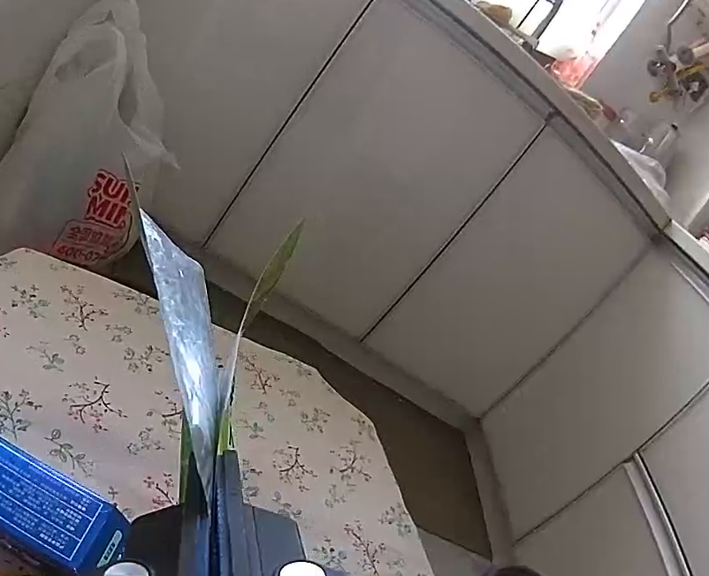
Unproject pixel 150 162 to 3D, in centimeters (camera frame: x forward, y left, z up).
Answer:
(80.5, 31.3, 20.5)

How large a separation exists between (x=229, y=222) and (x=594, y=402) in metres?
0.852

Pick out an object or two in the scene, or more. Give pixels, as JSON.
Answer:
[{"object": "snack bag", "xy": [198, 327]}]

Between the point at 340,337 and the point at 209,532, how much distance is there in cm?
113.8

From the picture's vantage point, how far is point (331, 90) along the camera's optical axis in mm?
946

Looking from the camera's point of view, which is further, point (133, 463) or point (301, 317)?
point (301, 317)

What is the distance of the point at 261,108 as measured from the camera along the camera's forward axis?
0.947m

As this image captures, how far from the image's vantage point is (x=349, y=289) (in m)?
1.158

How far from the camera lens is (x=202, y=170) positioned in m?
0.996

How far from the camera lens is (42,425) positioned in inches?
13.74

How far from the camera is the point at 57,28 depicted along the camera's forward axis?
0.687m

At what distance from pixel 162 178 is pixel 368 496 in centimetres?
72.9

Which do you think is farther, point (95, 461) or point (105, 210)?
point (105, 210)

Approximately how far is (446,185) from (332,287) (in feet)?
1.055

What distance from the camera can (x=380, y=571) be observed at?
1.561 feet

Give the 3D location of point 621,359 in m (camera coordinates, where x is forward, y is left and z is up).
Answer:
(1.077, -0.588, -0.135)

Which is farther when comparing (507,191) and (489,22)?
(507,191)

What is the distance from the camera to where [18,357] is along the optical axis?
0.377m
